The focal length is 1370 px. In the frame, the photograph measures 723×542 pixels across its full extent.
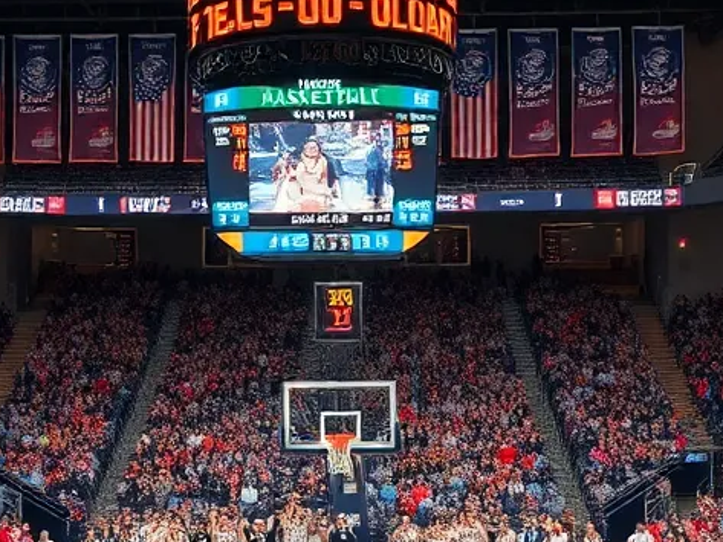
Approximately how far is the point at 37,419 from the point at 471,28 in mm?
14956

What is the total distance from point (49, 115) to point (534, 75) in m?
11.1

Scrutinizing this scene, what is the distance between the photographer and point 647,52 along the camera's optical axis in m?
32.2

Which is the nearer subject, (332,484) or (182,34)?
(332,484)

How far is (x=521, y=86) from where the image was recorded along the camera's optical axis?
31.9 meters

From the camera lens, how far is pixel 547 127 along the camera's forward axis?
3181 centimetres

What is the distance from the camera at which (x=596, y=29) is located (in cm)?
3187

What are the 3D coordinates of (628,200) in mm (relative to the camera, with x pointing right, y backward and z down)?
(6447, -33583, -1662)

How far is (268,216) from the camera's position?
75.9ft

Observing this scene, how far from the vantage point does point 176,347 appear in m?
35.7

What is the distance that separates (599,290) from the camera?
3824cm

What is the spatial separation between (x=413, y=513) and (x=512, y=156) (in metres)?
9.15

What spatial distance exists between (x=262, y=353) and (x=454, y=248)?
8.49m

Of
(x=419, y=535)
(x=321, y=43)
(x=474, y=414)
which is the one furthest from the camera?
(x=474, y=414)

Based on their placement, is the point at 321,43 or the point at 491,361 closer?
the point at 321,43

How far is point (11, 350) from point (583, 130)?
53.3ft

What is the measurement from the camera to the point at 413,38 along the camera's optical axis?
800 inches

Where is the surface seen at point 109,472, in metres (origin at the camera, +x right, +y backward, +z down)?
(-5.71, -30.65, 4.56)

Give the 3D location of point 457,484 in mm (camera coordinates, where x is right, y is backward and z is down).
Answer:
(1983, -28045, 4412)

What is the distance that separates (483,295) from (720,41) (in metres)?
9.42

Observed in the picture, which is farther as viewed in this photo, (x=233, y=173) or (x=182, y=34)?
(x=182, y=34)

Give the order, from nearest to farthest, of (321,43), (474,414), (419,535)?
(321,43)
(419,535)
(474,414)

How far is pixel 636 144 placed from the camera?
105ft
